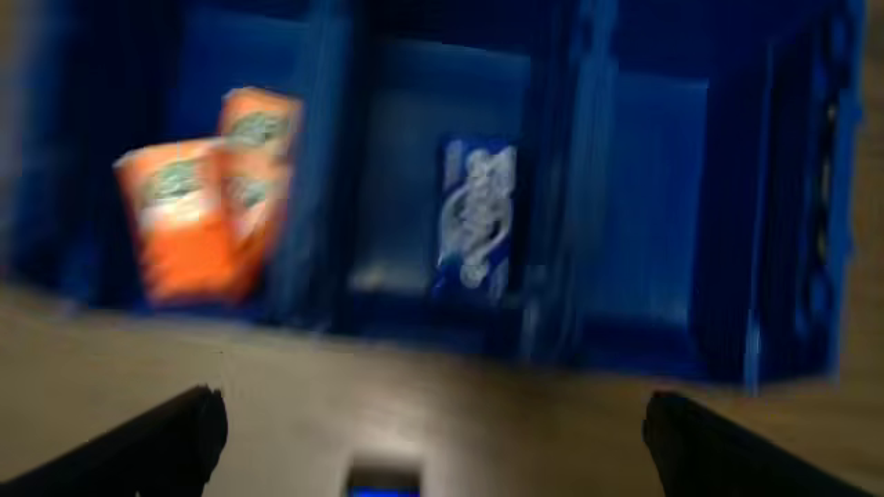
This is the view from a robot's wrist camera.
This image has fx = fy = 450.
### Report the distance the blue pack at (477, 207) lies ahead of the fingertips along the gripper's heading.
125 mm

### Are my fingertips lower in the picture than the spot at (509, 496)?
No

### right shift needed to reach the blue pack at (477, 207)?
Yes

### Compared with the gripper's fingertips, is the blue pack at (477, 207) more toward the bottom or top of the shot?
Top

